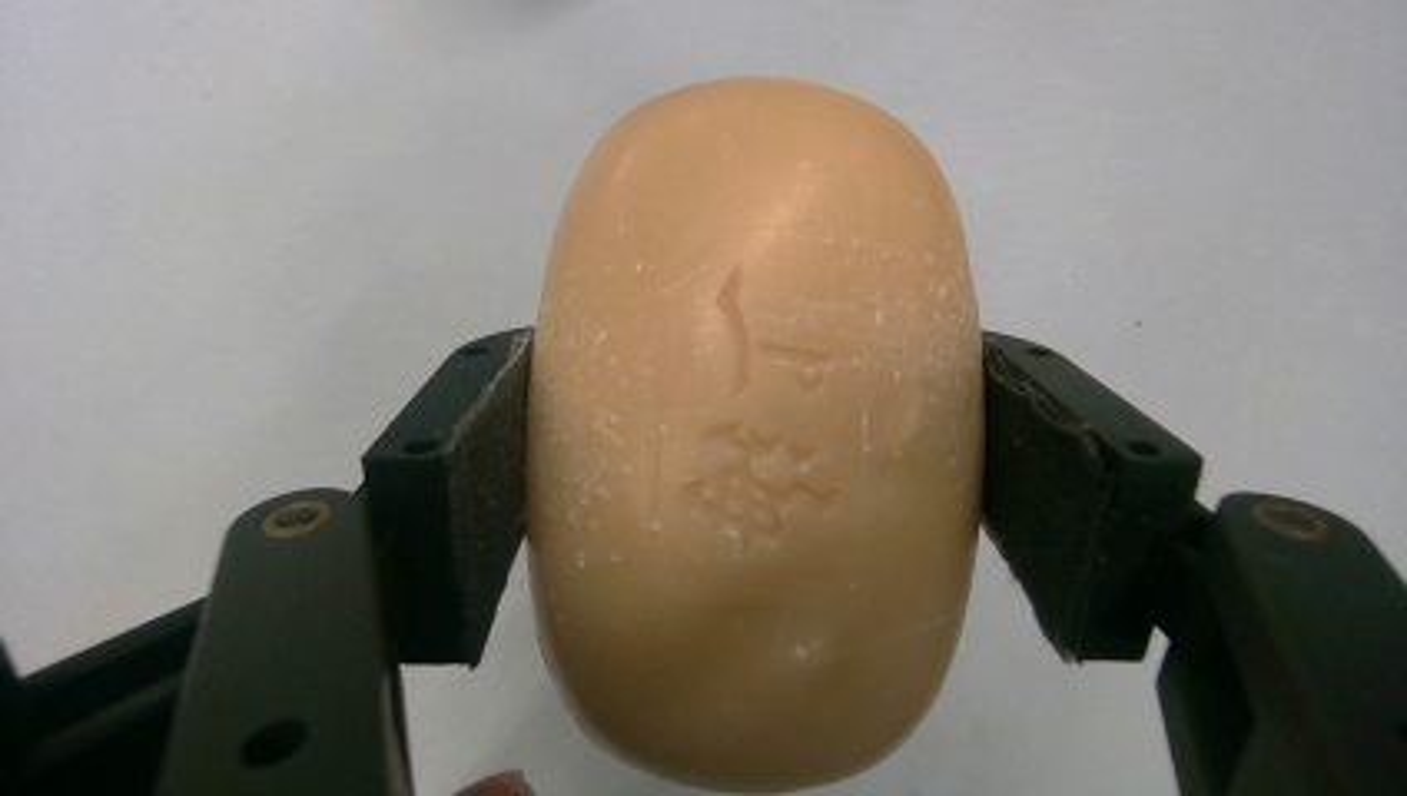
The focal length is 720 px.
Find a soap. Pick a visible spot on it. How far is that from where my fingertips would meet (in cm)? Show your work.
Where the fingertips would meet: at (735, 367), depth: about 10.8 cm
Soap: at (754, 393), depth: about 7.6 cm
Forward = object depth - fingertip depth = 7.6 - 10.8 = -3.2 cm
Right of the fingertips: about 0.1 cm
Down from the fingertips: about 0.4 cm
Distance = sqrt(forward^2 + right^2 + down^2) = sqrt((-3.2)^2 + 0.1^2 + 0.4^2) = 3.2 cm
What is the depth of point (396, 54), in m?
0.190
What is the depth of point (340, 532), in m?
0.069
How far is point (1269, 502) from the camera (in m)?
0.072
